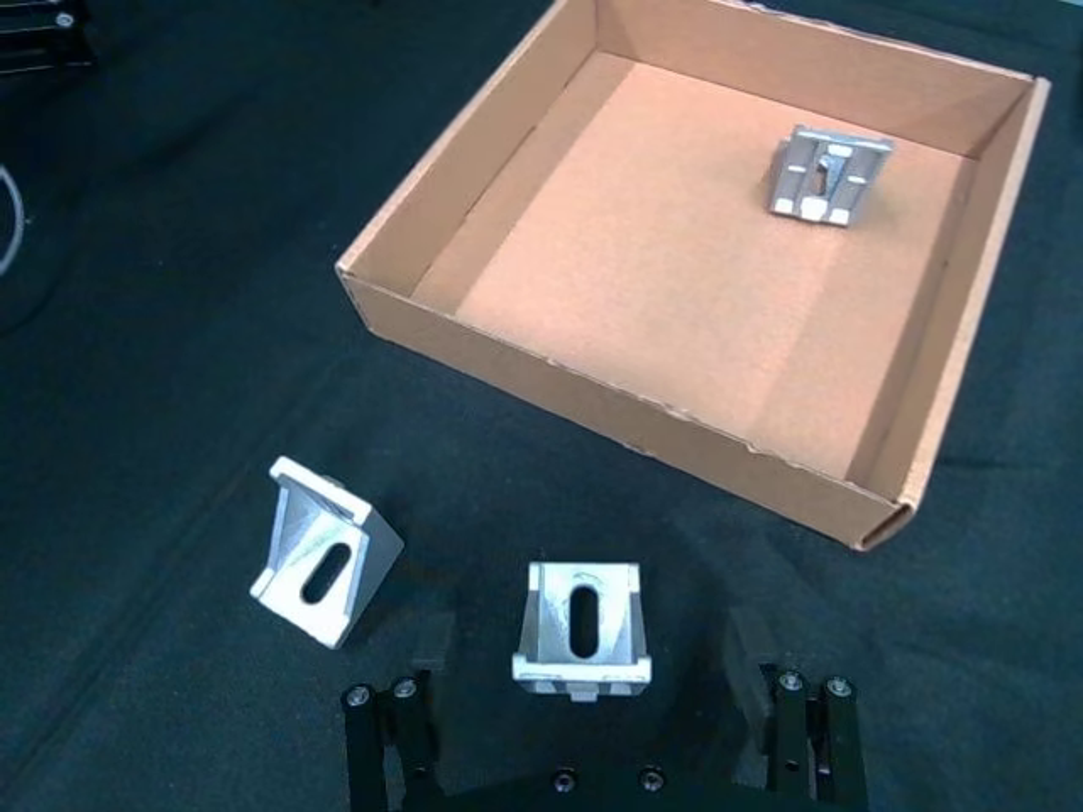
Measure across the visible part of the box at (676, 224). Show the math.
Physical span ≈ 20.0 cm
Edges: (435, 145), (977, 323)
Span in pixels = √((977 − 435)² + (323 − 145)²) = 570 px
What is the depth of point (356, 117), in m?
0.33
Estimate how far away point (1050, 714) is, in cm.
19.3
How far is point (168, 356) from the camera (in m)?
0.27
